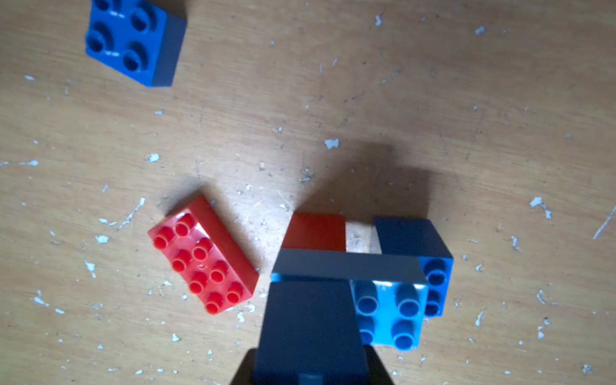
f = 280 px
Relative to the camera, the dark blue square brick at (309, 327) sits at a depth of 3.2 inches.
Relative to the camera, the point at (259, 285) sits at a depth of 7.4 inches.
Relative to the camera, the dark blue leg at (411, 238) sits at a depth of 5.7 inches.
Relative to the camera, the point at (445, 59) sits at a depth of 5.4 inches.
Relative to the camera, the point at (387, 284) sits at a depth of 4.2 inches.
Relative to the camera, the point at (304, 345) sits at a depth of 3.0 inches.
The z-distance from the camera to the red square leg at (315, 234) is 5.7 inches.
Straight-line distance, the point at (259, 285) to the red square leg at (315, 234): 2.7 inches.
